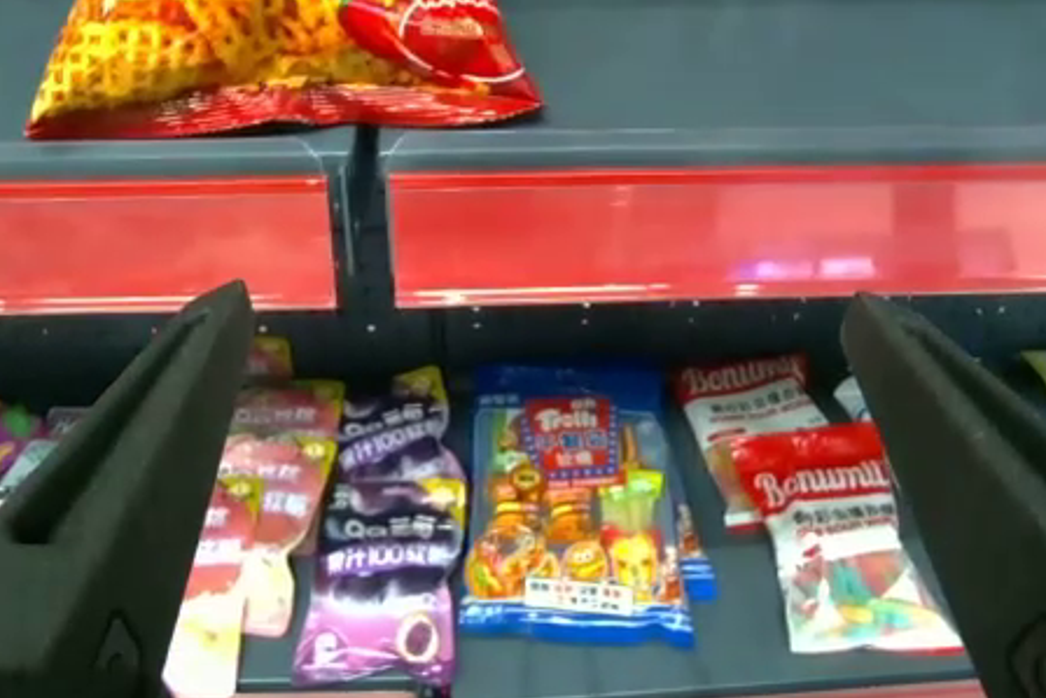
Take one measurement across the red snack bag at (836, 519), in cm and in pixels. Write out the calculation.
True size ~ 15.5 cm
Edge pixels: (808, 429), (876, 648)
Size in pixels = sqrt((876 - 808)**2 + (648 - 429)**2) = 229 px
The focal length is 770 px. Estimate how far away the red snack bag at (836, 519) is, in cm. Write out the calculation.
Depth = focal length * true size / size in pixels = 770 * 15.5 / 229 = 52.1 cm
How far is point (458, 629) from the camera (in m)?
0.497
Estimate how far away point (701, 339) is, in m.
0.639
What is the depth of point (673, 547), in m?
0.524
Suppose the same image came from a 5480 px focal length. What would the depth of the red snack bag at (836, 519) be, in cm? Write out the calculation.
Depth = focal length * true size / size in pixels = 5480 * 15.5 / 229 = 370.9 cm
